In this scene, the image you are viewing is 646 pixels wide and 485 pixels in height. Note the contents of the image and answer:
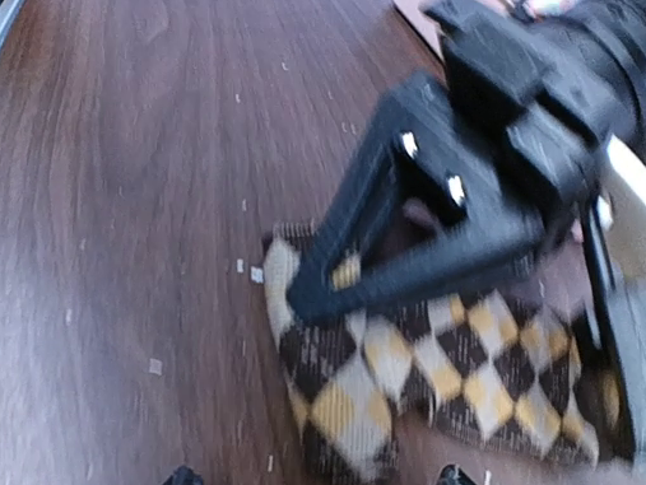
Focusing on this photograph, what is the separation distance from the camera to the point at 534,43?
96 mm

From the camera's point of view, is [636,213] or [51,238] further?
[51,238]

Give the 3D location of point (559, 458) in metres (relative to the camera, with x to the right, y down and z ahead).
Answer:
(0.111, 0.099, 0.163)

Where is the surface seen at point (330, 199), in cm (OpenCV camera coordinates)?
(0.3, -2.0, 19.5)

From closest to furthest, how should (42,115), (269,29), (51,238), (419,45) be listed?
(51,238)
(42,115)
(269,29)
(419,45)

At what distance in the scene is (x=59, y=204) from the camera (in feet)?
0.467

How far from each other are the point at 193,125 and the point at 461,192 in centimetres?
12.9

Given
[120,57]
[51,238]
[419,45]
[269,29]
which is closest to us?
[51,238]

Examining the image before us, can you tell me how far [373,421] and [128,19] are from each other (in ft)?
0.822

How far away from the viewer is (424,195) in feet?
0.489

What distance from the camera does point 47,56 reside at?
0.180 m

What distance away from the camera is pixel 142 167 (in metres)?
0.166

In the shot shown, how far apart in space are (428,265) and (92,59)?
196mm

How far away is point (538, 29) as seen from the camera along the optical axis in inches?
4.76

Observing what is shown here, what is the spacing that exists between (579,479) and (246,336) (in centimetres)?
17.1

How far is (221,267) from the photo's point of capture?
0.155m

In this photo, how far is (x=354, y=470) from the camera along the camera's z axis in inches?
4.70

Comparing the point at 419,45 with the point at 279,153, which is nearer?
the point at 279,153

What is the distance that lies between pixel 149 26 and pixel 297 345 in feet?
0.679

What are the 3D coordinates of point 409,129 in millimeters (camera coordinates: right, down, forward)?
(26, -35, 127)

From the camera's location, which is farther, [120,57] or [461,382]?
[120,57]

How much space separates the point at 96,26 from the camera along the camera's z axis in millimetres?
206

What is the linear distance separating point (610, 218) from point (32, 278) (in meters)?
0.189
